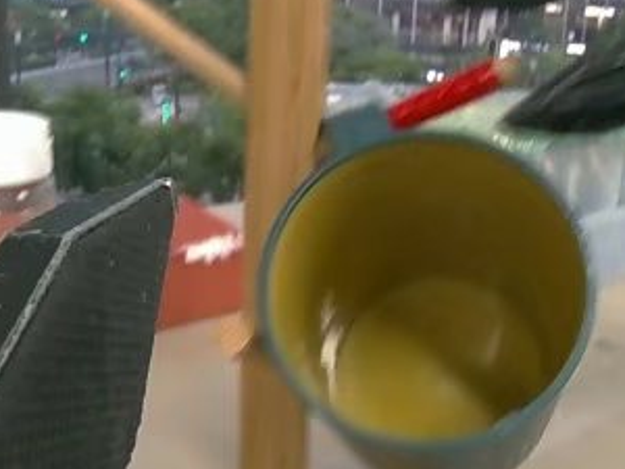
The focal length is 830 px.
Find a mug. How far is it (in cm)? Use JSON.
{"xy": [430, 309], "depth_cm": 24.1}
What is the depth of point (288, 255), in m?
0.21
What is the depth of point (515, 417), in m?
0.17
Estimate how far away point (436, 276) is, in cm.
24.3
